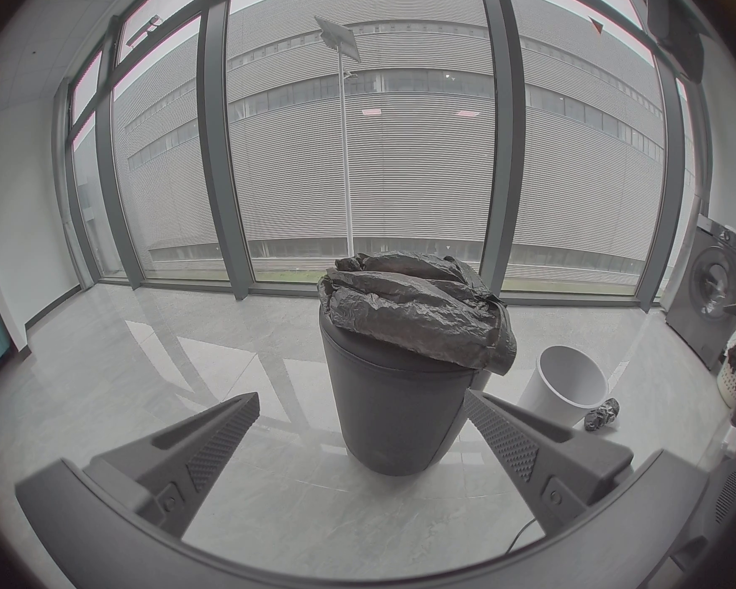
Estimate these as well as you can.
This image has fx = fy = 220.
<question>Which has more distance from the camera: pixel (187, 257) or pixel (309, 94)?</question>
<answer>pixel (187, 257)</answer>
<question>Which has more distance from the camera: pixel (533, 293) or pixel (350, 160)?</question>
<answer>pixel (533, 293)</answer>
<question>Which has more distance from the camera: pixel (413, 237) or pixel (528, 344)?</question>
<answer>pixel (413, 237)</answer>
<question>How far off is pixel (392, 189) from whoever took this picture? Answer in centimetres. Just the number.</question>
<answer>98.2</answer>
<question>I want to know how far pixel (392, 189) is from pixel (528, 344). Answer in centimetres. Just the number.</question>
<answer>97.1</answer>
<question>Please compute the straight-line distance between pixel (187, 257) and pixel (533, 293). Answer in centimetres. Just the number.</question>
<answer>235.9</answer>
